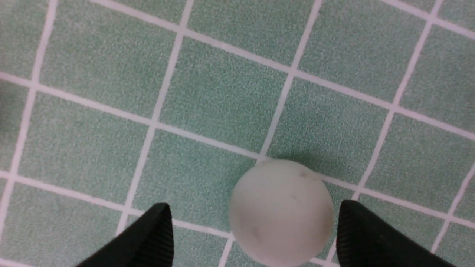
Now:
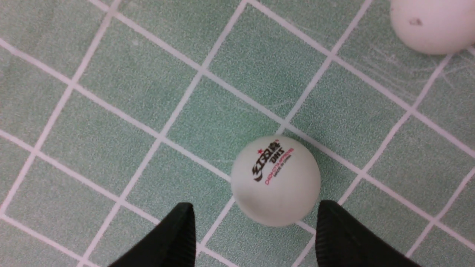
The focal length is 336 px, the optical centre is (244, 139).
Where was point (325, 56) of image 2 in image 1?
out of view
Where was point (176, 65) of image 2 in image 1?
out of view
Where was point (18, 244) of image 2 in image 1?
out of view
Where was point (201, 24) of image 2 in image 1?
out of view
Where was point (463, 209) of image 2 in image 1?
[182, 99]
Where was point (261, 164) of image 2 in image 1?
out of view
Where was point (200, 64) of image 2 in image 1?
out of view
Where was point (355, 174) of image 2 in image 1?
[25, 88]
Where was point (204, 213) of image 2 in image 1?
out of view
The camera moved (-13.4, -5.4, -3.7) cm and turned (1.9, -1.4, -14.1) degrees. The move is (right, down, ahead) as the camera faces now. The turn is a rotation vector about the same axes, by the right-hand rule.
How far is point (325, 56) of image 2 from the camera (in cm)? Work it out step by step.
Same point in image 1: out of view, so can't triangulate
Depth ≈ 16.4 cm
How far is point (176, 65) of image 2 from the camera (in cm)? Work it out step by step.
Same point in image 1: out of view, so can't triangulate
Depth ≈ 16.3 cm
